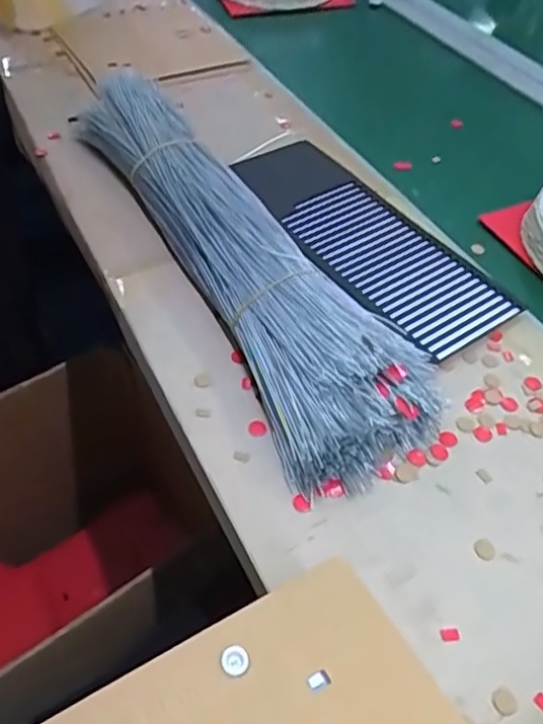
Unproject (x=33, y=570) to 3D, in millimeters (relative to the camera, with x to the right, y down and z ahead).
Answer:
(-419, 368, 1073)

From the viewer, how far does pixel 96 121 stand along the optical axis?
2.287 feet

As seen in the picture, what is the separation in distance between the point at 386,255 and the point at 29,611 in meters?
0.879

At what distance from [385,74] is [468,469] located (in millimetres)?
982

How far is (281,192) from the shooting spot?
74.0cm

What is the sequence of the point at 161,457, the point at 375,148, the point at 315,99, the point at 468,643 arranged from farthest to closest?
the point at 375,148, the point at 315,99, the point at 161,457, the point at 468,643

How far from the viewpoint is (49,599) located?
1094 millimetres

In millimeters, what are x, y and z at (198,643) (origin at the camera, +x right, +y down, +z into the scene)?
(-36, 137, 297)

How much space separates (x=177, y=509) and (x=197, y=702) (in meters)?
0.870

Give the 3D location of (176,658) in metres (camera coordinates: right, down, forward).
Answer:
(-0.045, 0.142, 0.291)

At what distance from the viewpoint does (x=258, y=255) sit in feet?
1.729

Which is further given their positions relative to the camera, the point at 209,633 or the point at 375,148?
the point at 375,148

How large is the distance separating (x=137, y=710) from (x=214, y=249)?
0.380 metres

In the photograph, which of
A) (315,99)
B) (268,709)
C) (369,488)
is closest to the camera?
(268,709)

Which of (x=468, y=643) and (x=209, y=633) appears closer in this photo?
(x=209, y=633)

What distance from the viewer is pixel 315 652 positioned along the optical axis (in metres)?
0.303

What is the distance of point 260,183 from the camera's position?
0.723 m

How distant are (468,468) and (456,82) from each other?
98.8cm

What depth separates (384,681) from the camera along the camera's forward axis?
0.978 feet

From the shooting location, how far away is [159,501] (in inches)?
44.20

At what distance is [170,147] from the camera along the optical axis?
2.093ft

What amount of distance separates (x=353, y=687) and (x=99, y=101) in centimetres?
68.2

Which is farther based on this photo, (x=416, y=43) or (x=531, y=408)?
(x=416, y=43)
